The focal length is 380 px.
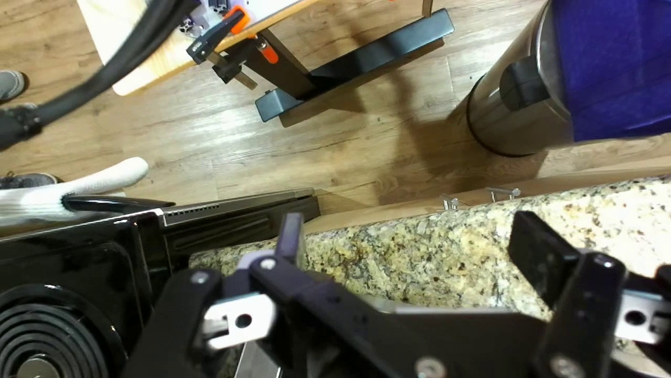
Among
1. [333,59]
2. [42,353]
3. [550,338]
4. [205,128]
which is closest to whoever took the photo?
[550,338]

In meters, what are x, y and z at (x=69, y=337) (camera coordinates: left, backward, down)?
(0.312, -0.448, 0.172)

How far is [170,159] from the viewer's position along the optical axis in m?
1.44

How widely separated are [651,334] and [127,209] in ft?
1.78

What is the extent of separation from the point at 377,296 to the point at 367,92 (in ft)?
3.15

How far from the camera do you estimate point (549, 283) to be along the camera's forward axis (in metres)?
0.13

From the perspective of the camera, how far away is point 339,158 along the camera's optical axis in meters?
1.32

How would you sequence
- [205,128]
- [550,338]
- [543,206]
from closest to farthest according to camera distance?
[550,338] < [543,206] < [205,128]

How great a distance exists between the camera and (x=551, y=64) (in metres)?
0.60

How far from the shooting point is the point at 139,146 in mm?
1460

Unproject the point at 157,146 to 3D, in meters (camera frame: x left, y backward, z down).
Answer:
(0.679, -1.447, -0.162)

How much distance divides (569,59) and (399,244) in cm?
39.0

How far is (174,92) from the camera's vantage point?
142.1 centimetres

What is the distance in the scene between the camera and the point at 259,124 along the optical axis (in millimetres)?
1368

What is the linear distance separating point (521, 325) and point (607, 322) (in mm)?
17

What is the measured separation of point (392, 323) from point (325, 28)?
4.453 feet

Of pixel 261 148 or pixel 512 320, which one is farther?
pixel 261 148

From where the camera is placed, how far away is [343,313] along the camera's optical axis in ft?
0.28

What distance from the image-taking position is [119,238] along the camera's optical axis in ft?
1.46

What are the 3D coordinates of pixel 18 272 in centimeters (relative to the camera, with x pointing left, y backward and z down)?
(38.9, -46.9, 10.1)

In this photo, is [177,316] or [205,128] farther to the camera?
[205,128]

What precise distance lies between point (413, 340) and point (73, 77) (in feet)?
6.04
